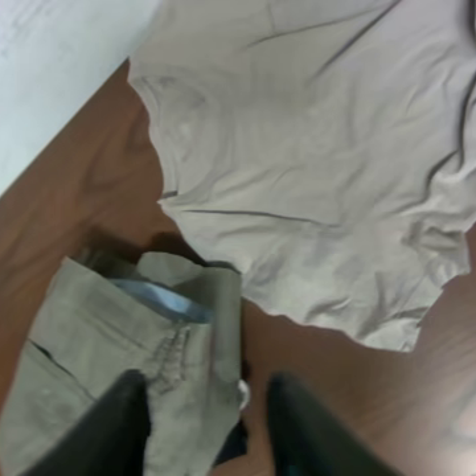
In the direction the gripper is pointing, how far off is the cream fabric at <353, 114> (cm)?
Answer:
39.3cm.
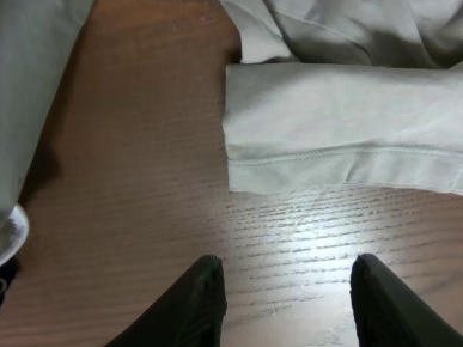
In the direction the gripper is pointing, how far off is the cloth at <455, 42> (cm)?
Answer:
13.2cm.
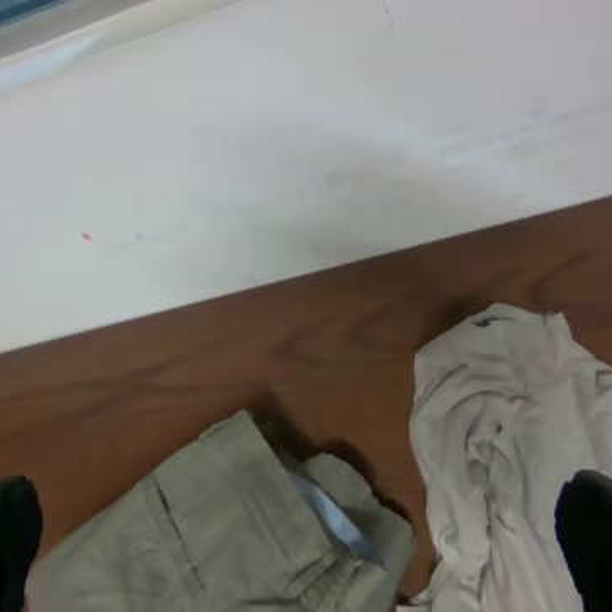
In the direction the gripper is pointing, how far off is the khaki garment at <211, 541> (cm)?
Answer:
25.7cm.
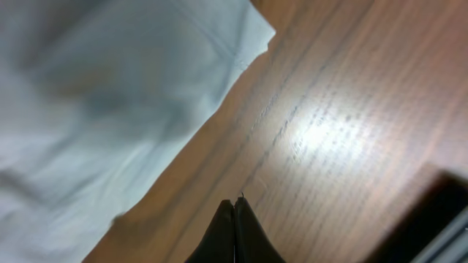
In the direction the gripper is pointing, how far off is the wrinkled cloth at <121, 69> (cm)?
Answer:
5.4cm.
